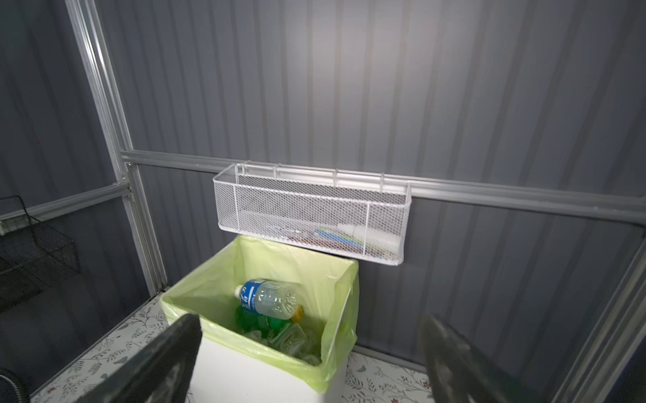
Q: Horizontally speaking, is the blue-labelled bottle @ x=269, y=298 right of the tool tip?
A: no
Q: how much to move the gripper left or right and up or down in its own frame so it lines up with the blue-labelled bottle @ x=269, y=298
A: It's 8.1 cm to the left and 29.6 cm down.
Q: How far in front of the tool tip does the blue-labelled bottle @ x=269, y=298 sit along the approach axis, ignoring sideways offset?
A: Close to 26.5 cm.
